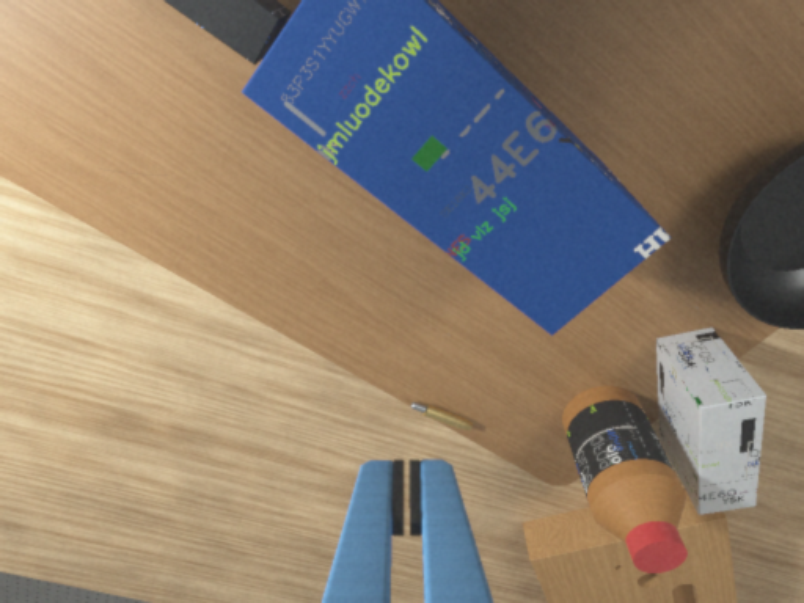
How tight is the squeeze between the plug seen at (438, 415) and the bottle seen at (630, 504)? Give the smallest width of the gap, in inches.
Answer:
2.6 inches.
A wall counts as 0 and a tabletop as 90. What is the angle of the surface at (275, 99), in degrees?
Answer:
90 deg.
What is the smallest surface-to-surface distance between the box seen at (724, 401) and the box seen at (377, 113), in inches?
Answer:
4.8 inches.
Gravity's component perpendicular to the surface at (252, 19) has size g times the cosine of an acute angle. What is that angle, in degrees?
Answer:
0 deg.
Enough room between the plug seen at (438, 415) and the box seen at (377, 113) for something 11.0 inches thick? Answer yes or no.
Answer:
No.
